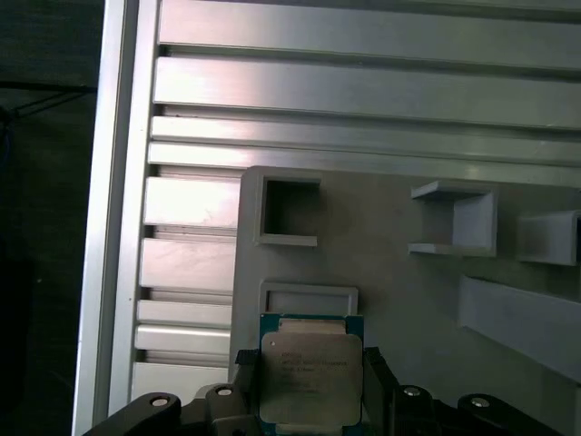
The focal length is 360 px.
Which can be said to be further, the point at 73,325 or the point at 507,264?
the point at 73,325

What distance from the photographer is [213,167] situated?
0.770 feet

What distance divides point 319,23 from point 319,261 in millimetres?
157

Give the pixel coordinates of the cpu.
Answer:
(310,376)

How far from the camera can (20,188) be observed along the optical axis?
108.9 centimetres

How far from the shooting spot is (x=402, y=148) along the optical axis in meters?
0.23

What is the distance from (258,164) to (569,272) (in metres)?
0.21

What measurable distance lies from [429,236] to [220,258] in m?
0.13

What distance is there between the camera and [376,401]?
12.7 centimetres

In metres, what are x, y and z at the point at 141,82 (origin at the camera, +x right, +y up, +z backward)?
(-0.097, 0.092, -0.236)

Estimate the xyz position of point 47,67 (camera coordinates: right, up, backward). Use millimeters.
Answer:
(-749, 479, -1106)

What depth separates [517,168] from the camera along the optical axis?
0.23 metres

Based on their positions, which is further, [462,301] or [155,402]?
[462,301]

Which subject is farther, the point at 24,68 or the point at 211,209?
the point at 24,68

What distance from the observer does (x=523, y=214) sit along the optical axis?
0.743ft

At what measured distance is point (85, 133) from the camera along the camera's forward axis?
1.09 metres

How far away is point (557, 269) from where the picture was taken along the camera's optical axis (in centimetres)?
22.6

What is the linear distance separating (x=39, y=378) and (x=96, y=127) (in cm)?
115.5
